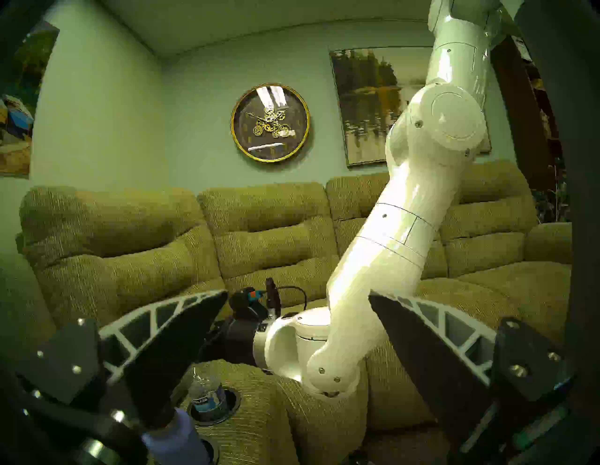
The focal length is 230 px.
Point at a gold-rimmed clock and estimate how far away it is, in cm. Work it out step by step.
Position in the image: (269, 117)
Edge pixels: (230, 122), (309, 122)
Span in pixels = 309 - 230 = 79 px
Real span ≈ 59.2 cm
Depth = focal length × real span / span in pixels = 230 × 59.2 / 79 = 172.4 cm
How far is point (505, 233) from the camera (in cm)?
118.3
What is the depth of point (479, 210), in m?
1.236
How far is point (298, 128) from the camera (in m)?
1.658
